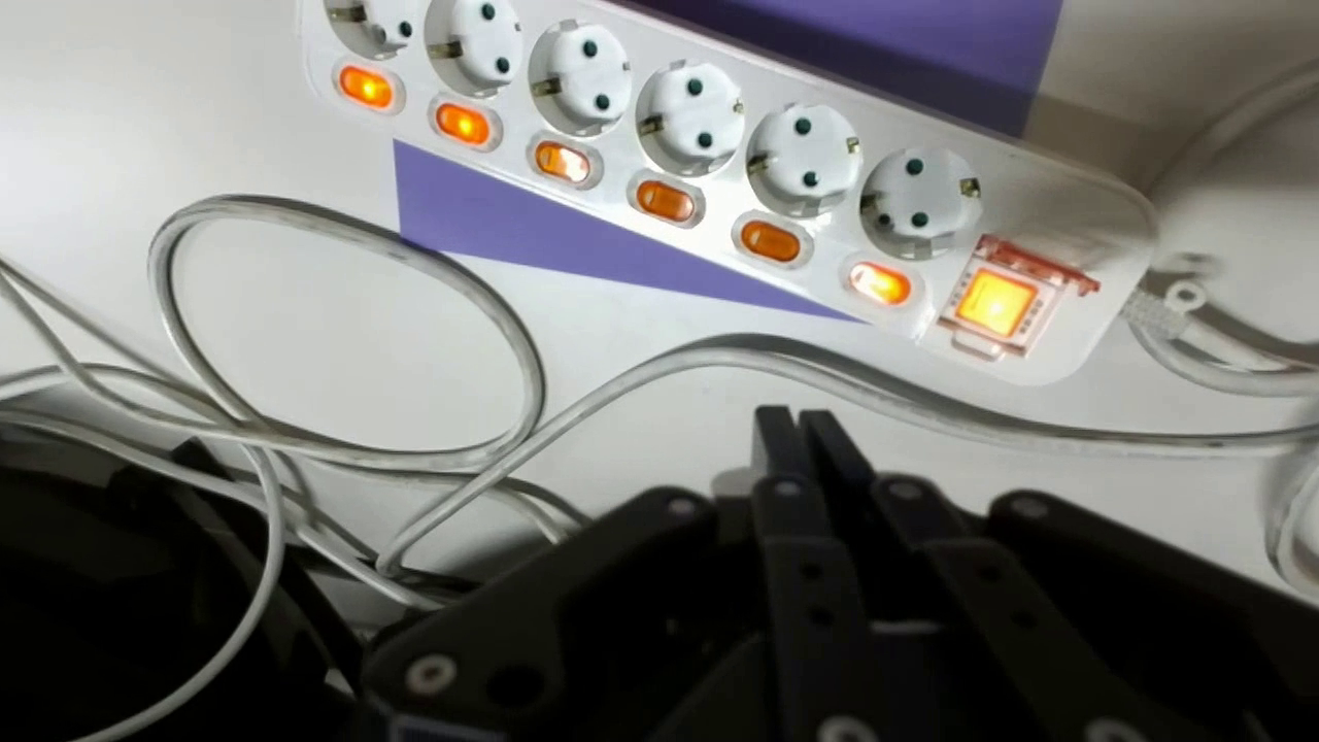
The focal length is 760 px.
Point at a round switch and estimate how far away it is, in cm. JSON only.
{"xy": [879, 283], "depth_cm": 27.3}
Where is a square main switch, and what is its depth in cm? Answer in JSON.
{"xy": [995, 302], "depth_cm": 26.4}
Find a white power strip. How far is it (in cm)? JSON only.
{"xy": [1108, 227], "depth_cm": 24.3}
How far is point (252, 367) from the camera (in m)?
0.422
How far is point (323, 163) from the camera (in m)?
0.356
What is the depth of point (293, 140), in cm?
35.4
